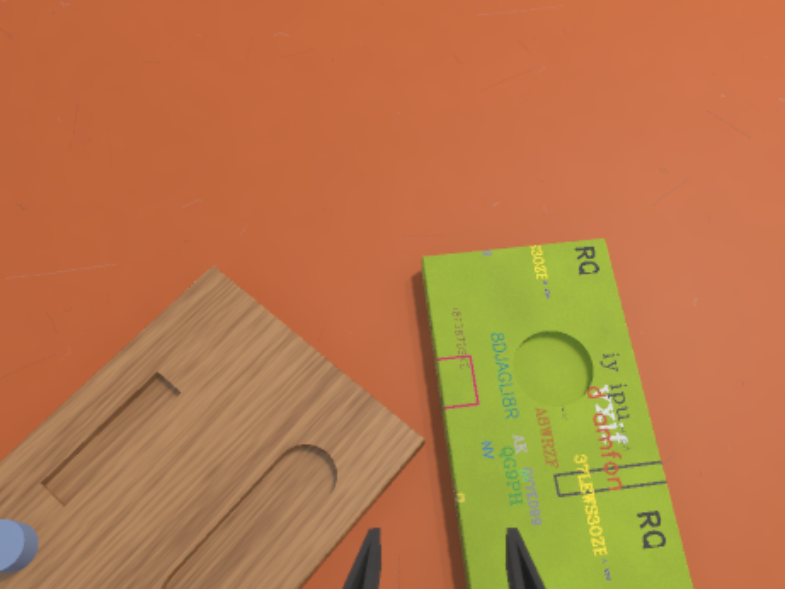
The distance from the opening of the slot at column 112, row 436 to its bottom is 0.4 centimeters.
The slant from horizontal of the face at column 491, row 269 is 0 degrees.
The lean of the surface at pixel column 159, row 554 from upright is 90 degrees.
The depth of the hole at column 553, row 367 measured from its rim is 0.4 centimeters.
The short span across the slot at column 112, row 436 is 1.3 centimeters.
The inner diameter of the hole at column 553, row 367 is 3.0 centimeters.
